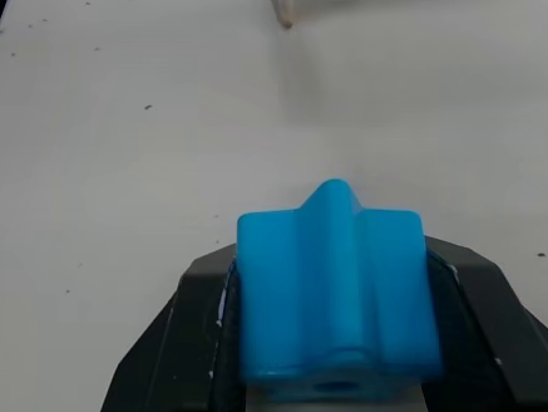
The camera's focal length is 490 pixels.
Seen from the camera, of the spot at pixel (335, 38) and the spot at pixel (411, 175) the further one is the spot at pixel (335, 38).
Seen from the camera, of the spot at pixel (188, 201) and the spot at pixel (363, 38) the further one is the spot at pixel (363, 38).
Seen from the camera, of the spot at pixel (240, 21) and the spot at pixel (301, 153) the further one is the spot at pixel (240, 21).
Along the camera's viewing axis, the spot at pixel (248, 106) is 126 mm out.
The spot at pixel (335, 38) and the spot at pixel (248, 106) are 33 mm apart.
